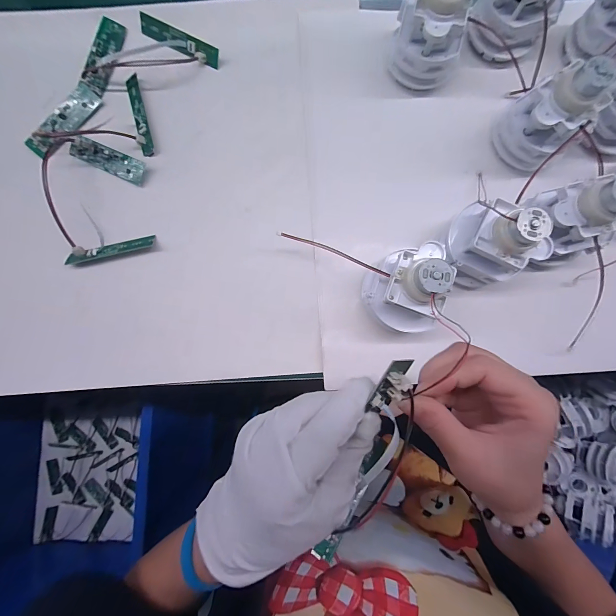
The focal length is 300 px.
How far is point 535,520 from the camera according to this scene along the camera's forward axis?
0.572ft

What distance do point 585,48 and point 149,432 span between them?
0.69 metres

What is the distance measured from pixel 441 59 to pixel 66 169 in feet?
1.16

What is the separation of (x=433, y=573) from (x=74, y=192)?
0.42 meters

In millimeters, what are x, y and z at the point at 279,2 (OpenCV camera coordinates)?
(-29, -321, 311)

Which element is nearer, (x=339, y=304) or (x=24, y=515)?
(x=339, y=304)

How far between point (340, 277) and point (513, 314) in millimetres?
179

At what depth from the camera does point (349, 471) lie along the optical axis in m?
0.16

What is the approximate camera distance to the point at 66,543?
27.98 inches

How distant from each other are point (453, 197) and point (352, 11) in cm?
21.7

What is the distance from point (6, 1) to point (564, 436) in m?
1.74

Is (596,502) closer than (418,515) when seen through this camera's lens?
No

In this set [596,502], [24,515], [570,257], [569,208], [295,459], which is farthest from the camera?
[24,515]

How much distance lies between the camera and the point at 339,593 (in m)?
0.19

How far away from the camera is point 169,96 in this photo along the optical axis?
305mm

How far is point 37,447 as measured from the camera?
0.71 meters

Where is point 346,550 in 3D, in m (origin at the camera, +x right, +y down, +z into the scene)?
(0.029, 0.177, 0.220)

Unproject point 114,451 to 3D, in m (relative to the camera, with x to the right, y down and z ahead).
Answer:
(-0.468, 0.347, 0.732)

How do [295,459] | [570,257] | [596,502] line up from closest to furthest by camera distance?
[295,459] → [570,257] → [596,502]

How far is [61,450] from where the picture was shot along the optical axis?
73.2 centimetres

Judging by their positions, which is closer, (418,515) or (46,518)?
(418,515)

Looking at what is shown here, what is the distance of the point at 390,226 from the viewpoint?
30.0 cm

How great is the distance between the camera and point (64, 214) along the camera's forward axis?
271 mm
